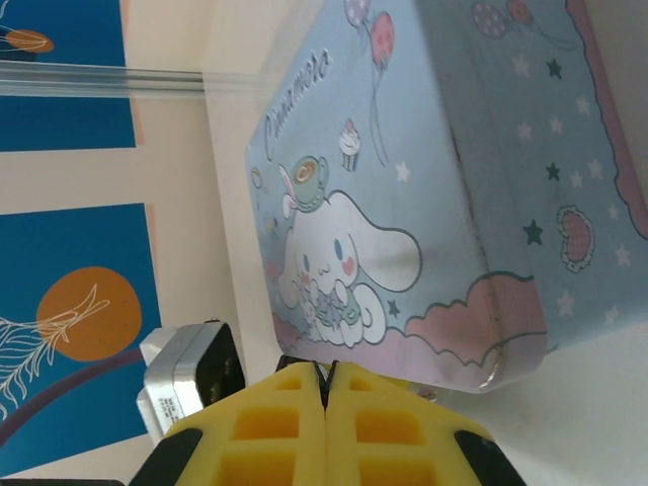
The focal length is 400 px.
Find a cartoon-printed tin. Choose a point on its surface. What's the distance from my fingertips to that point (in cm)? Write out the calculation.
Where the fingertips would meet: at (327, 385), depth ≈ 9.4 cm
Cartoon-printed tin: at (451, 215), depth ≈ 9.3 cm
Ahead = object depth − fingertip depth = 9.3 − 9.4 = -0.1 cm
Right of the fingertips ≈ 2.9 cm
Down from the fingertips ≈ -4.0 cm
Distance = √(ahead² + right² + down²) = √((-0.1)² + 2.9² + (-4.0)²) = 4.9 cm
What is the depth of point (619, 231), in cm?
11.0
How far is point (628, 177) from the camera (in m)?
0.12
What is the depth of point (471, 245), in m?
0.09
